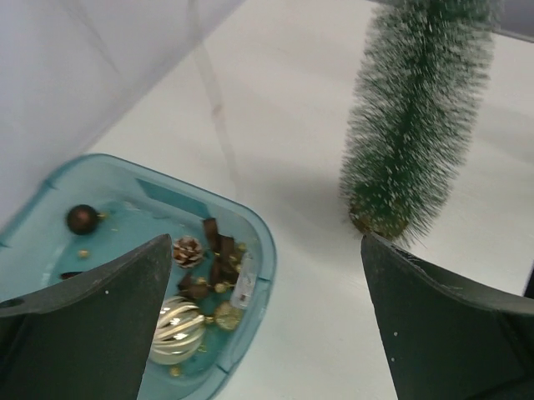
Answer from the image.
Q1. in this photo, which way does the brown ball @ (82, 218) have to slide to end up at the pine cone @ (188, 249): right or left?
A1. Right

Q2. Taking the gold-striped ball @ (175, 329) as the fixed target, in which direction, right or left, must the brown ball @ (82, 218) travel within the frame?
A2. Right

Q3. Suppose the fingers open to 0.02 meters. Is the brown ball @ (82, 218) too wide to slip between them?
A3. Yes

